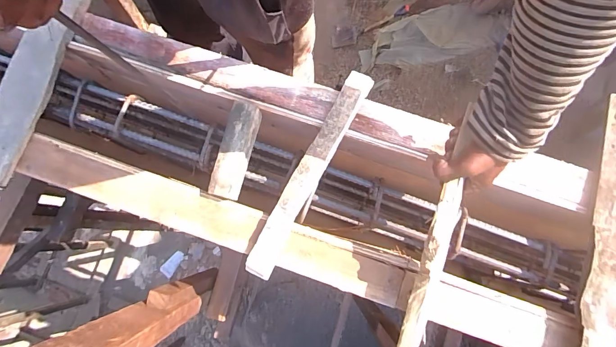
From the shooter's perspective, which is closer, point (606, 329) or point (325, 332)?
point (606, 329)

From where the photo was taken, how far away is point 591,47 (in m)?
0.308

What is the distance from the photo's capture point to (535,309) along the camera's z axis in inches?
19.83

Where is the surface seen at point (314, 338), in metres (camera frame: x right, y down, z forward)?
(0.047, 1.263, 2.664)

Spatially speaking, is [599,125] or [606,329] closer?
[606,329]

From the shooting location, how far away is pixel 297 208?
1.701ft

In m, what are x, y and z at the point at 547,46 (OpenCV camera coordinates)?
(0.224, -0.119, 0.326)

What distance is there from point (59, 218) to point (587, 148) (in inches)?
54.86

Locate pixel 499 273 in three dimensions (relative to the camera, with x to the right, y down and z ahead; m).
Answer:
(0.380, 0.198, 0.692)

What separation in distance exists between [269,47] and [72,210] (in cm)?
93.2

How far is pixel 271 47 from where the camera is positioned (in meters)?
0.699

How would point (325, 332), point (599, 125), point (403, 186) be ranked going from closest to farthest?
point (599, 125), point (403, 186), point (325, 332)

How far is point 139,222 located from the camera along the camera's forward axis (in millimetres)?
1560

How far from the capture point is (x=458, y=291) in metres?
0.507

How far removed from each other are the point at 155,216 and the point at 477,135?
0.463 meters

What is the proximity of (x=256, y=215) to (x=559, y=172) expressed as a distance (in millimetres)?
470

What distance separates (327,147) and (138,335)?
389 mm

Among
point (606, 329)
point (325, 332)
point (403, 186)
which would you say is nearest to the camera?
point (606, 329)

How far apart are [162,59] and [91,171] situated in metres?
0.211

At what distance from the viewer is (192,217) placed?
53.5 centimetres

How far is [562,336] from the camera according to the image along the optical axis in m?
0.489

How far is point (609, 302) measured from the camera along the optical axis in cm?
47.7
